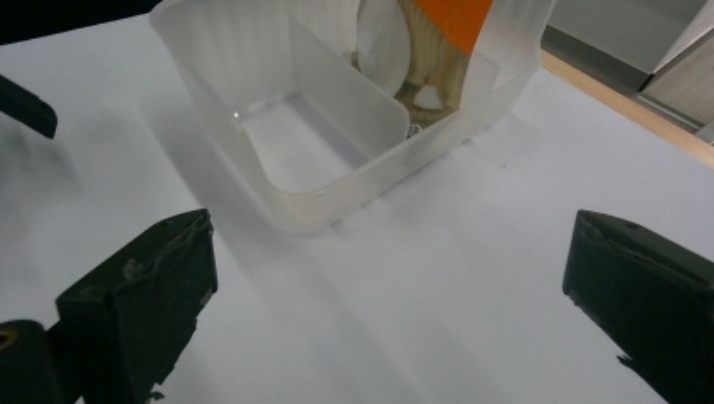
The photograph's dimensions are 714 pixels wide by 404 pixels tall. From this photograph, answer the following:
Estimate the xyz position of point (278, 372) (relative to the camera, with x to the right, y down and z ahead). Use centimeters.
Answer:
(-3.8, 8.5, 18.1)

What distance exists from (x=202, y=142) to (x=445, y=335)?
0.697 ft

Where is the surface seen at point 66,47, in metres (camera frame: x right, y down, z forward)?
(-0.270, -0.143, 0.338)

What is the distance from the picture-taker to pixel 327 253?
0.220 metres

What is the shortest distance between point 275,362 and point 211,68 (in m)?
0.194

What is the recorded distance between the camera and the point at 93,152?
0.855 ft

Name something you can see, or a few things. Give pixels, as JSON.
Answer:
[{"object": "clear plastic bin", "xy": [337, 127]}]

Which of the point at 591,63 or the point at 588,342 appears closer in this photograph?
the point at 588,342

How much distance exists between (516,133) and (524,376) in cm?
18.1

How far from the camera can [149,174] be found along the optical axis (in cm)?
25.1

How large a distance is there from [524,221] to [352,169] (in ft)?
0.394

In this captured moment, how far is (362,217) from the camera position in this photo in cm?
23.6

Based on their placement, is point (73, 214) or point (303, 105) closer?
point (73, 214)

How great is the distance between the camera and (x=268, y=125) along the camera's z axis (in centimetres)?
28.2

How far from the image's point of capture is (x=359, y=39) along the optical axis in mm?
283

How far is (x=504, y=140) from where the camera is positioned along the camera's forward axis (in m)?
0.283

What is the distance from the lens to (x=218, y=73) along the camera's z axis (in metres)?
0.255

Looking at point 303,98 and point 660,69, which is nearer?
point 303,98
